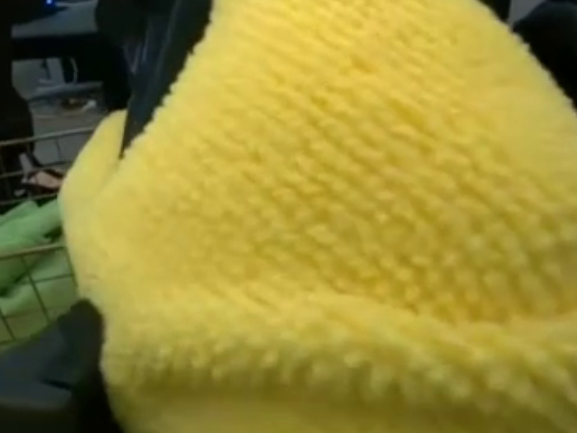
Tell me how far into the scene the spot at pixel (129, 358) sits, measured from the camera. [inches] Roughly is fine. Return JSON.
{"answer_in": 3}
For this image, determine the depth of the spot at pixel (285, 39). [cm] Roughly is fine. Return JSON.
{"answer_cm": 7}
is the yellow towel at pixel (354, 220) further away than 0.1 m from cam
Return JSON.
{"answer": false}
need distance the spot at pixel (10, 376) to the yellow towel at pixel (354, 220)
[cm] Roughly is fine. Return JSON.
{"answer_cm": 4}
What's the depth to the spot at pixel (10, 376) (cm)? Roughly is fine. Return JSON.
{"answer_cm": 6}
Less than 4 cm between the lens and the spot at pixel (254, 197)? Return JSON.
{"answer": false}
